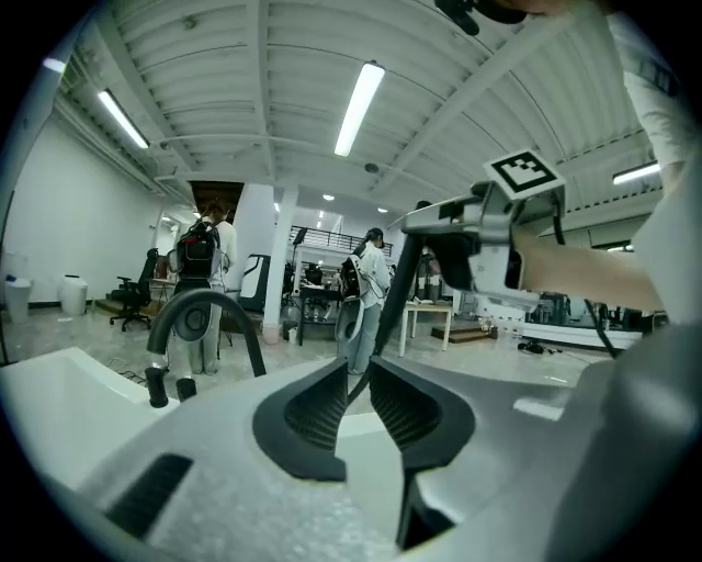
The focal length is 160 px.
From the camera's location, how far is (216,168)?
2161 millimetres

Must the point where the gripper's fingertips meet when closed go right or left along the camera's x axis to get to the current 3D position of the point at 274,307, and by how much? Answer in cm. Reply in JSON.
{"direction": "left", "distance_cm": 124.2}

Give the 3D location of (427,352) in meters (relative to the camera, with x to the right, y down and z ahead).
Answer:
(1.160, 1.206, 2.431)

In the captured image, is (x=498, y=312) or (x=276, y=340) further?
(x=498, y=312)

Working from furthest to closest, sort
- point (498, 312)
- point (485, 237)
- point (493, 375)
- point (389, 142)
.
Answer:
1. point (498, 312)
2. point (389, 142)
3. point (493, 375)
4. point (485, 237)

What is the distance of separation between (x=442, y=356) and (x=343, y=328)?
5.817ft

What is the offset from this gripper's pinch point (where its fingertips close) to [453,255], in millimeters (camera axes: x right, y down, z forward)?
(124, -85, 94)

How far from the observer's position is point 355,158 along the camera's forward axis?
2.249 metres

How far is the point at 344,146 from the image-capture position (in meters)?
1.685

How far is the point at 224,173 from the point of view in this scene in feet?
7.268

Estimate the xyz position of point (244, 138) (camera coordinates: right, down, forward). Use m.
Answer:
(-1.652, -2.075, 1.745)

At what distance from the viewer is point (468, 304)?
466.5 centimetres

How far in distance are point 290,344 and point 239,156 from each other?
3.205m

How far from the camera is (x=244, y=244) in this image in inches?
106.37

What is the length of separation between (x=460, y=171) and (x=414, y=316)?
2.854 meters

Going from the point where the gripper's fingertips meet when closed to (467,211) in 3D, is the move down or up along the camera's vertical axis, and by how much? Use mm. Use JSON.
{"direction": "up", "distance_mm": 127}

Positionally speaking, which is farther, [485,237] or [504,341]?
[504,341]

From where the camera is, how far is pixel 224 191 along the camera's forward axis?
106.66 inches

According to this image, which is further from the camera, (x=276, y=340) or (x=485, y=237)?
(x=276, y=340)

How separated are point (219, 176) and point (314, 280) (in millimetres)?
3099

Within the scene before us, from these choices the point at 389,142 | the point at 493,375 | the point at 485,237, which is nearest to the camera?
the point at 485,237

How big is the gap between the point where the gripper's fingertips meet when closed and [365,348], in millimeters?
1671

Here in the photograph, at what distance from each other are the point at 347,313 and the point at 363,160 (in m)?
2.299

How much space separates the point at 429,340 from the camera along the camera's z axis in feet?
10.251

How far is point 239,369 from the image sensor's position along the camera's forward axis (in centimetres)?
131.2

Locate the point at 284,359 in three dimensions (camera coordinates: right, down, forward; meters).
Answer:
(-0.824, 0.946, 1.737)

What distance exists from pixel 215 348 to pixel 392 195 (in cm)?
363.6
